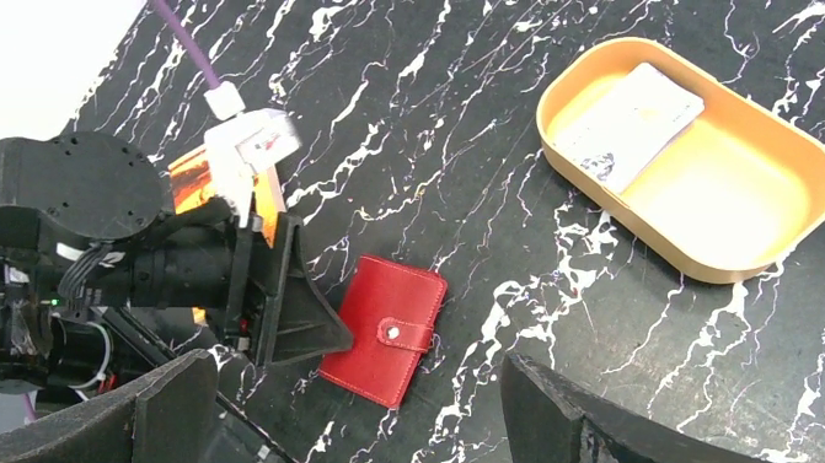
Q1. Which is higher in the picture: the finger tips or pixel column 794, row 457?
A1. the finger tips

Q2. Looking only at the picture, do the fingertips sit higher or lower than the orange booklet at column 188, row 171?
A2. lower

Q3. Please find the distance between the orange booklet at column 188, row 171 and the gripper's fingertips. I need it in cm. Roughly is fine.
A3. 45 cm

